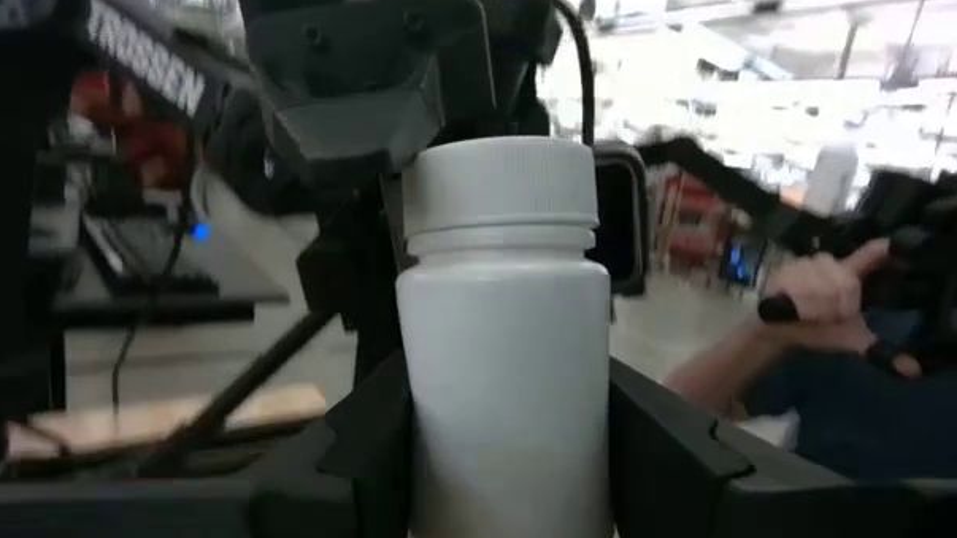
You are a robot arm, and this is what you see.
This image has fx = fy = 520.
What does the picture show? A plain white bottle with a ribbed cap is held between dark gripper jaws in a cluttered workshop, with robot equipment and a person's hand on a black handle behind it.
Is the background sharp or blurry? Blurry, with overexposed areas
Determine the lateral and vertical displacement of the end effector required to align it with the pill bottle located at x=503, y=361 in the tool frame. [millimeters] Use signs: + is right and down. (-3, -18)
